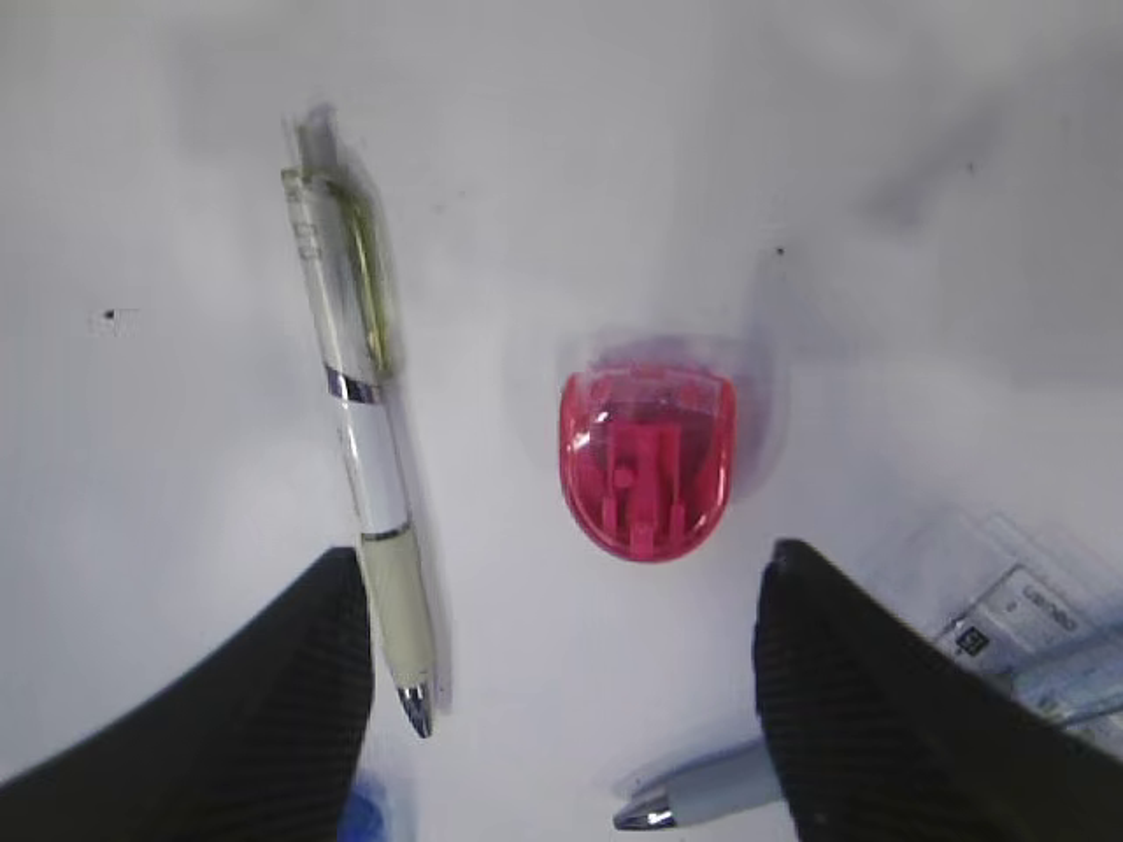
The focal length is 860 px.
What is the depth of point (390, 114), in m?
0.188
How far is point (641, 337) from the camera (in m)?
0.188
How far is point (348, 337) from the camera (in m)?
0.193
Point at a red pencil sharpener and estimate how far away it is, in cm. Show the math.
Pixel: (650, 430)
Edge pixels: (648, 365), (648, 562)
Size in pixels = 562 - 365 = 197 px
Real size ≈ 4.1 cm
Depth = focal length * real size / size in pixels = 860 * 4.1 / 197 = 17.9 cm
